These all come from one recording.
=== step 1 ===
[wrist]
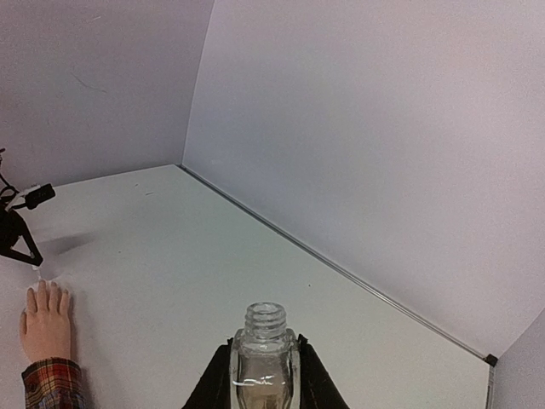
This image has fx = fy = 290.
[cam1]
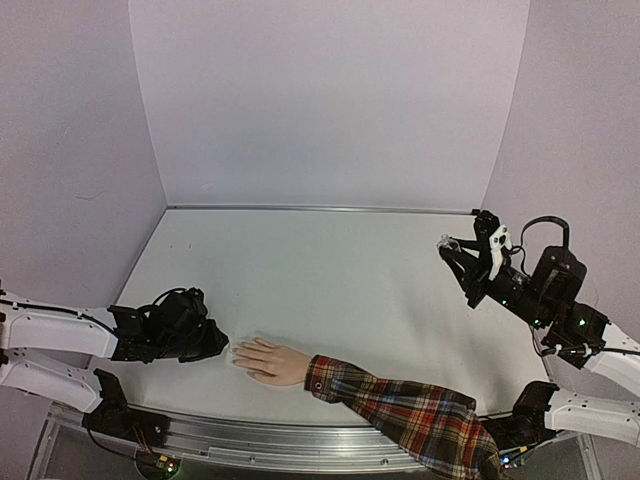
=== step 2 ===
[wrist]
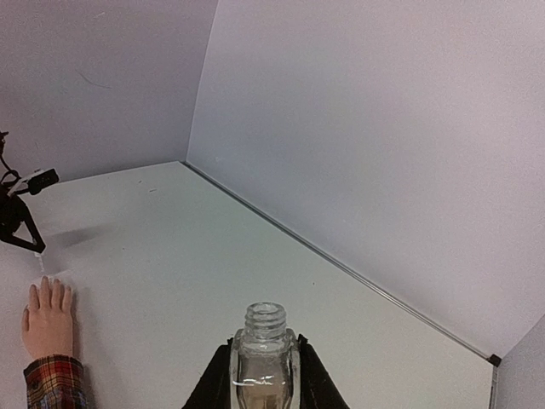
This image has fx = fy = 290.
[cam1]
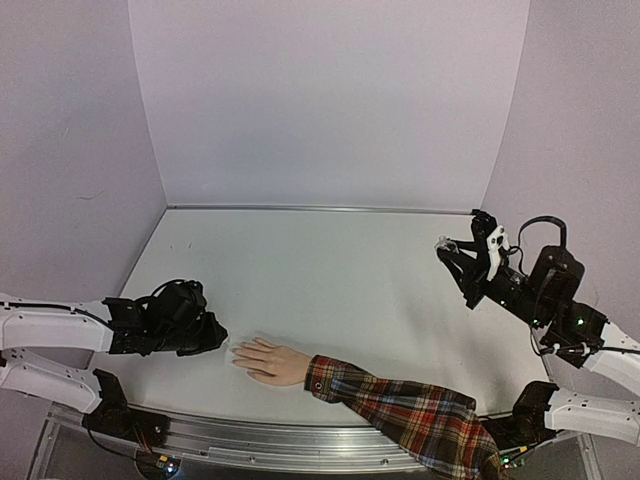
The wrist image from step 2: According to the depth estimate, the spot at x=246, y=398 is 2.8 inches from the camera.
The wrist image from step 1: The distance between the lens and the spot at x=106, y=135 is 30.2 inches.
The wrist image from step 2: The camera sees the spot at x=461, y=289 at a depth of 20.8 inches.
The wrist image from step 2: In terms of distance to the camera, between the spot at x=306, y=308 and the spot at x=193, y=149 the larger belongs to the spot at x=193, y=149.
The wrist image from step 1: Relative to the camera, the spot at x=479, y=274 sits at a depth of 19.6 inches.
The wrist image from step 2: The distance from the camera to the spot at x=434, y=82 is 19.2 inches.
